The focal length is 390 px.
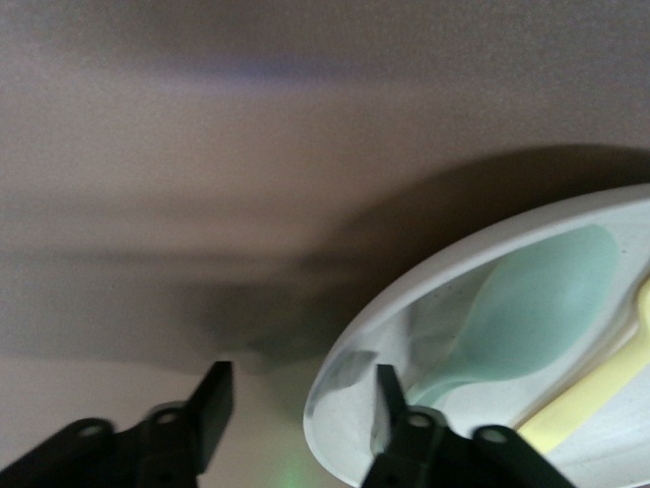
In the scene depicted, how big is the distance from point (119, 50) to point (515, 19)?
8.8 cm

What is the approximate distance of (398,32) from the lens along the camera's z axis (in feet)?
0.284

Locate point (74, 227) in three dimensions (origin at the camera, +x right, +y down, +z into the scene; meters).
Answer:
(-0.075, -0.006, 0.116)

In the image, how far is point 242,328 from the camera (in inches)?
5.88

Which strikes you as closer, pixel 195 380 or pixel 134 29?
pixel 134 29

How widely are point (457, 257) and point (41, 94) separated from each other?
0.107m

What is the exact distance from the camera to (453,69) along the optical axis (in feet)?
0.302

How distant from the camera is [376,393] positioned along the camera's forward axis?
0.517 ft

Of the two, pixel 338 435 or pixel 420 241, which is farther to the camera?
pixel 338 435

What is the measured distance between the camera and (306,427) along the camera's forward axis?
0.472 feet

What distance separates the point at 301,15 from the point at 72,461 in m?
0.116

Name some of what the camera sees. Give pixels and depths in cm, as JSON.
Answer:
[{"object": "spoon", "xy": [538, 304], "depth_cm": 11.1}, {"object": "fork", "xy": [600, 382], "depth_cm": 16.3}, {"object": "plate", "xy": [350, 417], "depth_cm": 17.1}]

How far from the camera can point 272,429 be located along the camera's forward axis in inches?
7.90

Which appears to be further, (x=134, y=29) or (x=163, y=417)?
(x=163, y=417)

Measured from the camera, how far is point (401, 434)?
10.8 centimetres

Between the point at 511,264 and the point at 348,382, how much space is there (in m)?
0.079

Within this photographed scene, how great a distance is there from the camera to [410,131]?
10.2 centimetres

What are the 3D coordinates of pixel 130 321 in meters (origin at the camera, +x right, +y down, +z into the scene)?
(-0.072, 0.027, 0.143)
